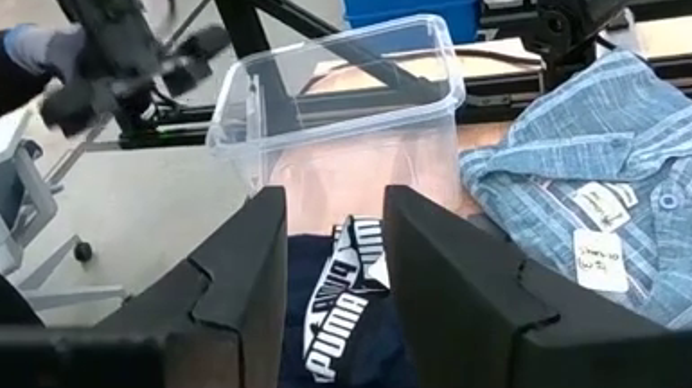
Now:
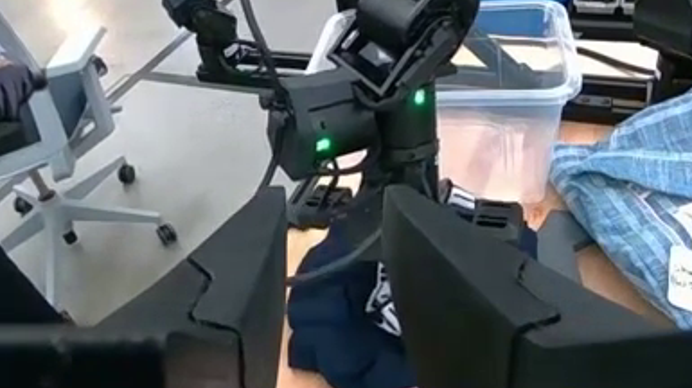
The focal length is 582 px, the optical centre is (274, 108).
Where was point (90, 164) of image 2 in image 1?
[40, 250]
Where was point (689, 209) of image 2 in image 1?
[585, 190]
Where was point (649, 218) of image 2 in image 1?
[553, 206]
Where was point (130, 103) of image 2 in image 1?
[73, 179]
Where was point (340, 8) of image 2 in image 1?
[239, 55]
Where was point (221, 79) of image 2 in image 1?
[144, 144]
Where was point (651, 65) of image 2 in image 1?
[538, 56]
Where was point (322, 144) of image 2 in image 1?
moved
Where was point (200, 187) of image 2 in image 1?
[160, 250]
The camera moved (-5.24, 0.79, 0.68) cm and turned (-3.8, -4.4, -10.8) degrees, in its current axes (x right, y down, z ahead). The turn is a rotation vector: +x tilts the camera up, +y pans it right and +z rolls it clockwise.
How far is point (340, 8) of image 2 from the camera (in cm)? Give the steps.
Same point in image 1: (239, 55)
Lens distortion: small
With the camera's turn undone = (239, 55) rotated by (3.8, 4.4, 10.8) degrees = (298, 15)
Disparity in x = 298 − 340 = -42 px
Pixels from centre = 298 − 274 = 24 px
Depth = (focal length × move right − pixels from centre × move ahead) / disparity = (582 × (-5.24) − 24 × 0.68) / (-42) = (-3049.68 − 16.32) / (-42) = -3066 / (-42) = 73.0 cm
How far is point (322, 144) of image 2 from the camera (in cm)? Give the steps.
Same point in image 1: it moved, so can't triangulate
Depth ≈ 41.4 cm
